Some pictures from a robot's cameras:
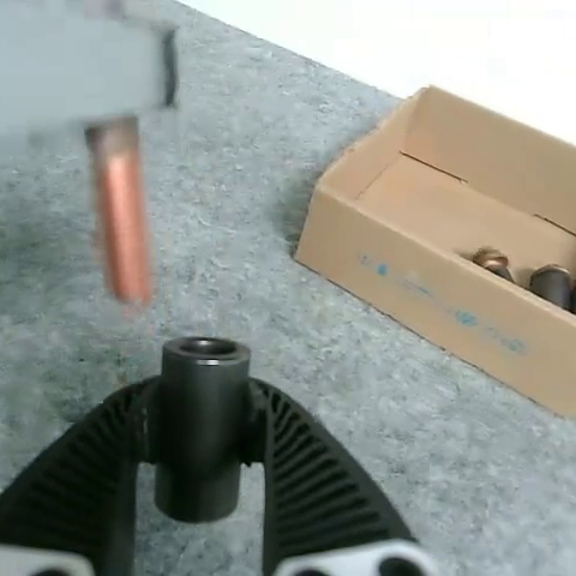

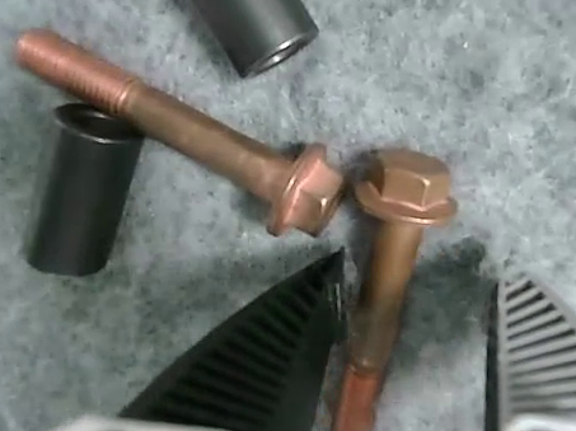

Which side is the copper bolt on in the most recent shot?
Right
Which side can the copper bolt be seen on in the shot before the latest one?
Left
